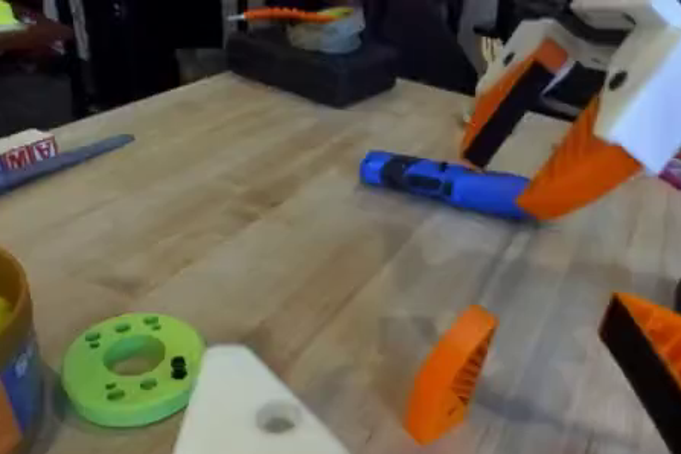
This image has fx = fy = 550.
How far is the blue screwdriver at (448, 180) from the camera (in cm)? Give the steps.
Actual span ≈ 4.2 cm
Opposite edges: (445, 202), (452, 163)
Apparent span = √((452 - 445)² + (202 - 163)²) = 40 px
Depth = focal length · actual span / apparent span = 550 · 4.2 / 40 = 57.8 cm
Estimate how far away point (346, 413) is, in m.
0.362
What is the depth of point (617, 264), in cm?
54.7
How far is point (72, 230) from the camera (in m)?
0.500
